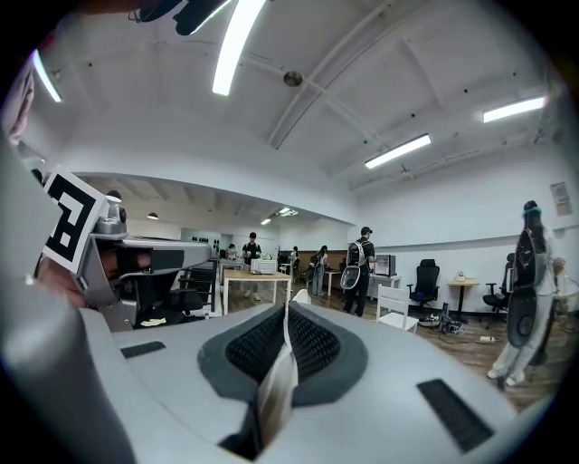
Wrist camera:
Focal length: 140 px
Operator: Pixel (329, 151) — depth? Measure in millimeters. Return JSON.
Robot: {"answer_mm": 2576}
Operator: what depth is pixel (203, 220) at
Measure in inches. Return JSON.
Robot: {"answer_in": 200.0}
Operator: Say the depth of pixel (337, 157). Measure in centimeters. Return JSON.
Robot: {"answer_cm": 269.8}
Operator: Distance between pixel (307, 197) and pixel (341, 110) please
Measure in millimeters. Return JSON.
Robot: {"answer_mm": 1671}
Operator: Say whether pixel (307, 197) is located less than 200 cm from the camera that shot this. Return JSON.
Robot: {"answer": false}
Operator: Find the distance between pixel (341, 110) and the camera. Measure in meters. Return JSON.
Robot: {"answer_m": 1.560}
